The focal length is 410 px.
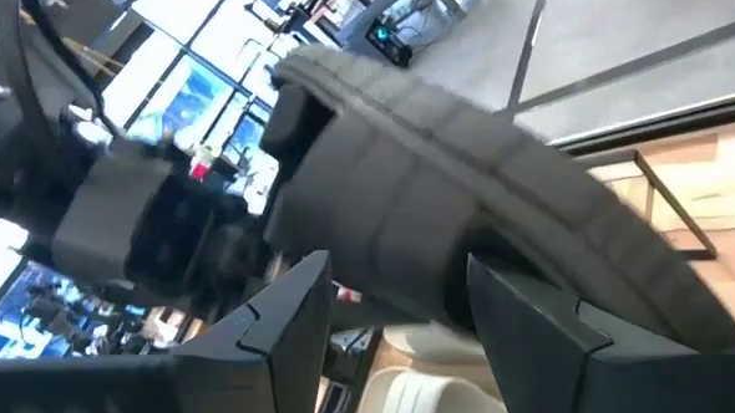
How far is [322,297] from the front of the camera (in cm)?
9.1

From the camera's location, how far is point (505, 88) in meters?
2.439

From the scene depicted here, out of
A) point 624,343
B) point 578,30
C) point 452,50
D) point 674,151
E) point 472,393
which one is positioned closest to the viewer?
point 624,343

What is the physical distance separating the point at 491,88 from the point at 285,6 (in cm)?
198.2

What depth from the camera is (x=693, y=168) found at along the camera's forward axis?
44.4 centimetres

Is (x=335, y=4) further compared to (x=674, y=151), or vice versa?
(x=335, y=4)

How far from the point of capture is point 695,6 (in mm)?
1770

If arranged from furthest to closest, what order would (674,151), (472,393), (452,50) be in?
1. (452,50)
2. (674,151)
3. (472,393)

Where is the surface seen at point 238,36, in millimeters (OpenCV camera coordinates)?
(-1137, -1502, 3566)

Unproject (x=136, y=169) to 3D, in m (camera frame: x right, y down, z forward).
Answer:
(-0.103, -0.016, 0.181)

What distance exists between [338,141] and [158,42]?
397.8 centimetres

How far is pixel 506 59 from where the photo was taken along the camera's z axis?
2600 millimetres

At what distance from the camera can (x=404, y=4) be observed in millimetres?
3290

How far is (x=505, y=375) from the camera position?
0.284ft

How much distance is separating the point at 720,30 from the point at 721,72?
0.247 metres

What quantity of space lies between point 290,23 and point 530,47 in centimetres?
204.1

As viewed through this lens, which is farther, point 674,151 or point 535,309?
point 674,151

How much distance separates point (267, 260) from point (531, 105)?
237.5 centimetres

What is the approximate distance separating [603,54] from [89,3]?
3.736 m

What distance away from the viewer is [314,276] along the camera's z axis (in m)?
0.089

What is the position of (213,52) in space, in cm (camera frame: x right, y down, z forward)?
(-134.3, -134.5, 353.4)

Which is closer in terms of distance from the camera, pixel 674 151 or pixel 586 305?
pixel 586 305

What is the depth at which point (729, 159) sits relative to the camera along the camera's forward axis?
421 millimetres
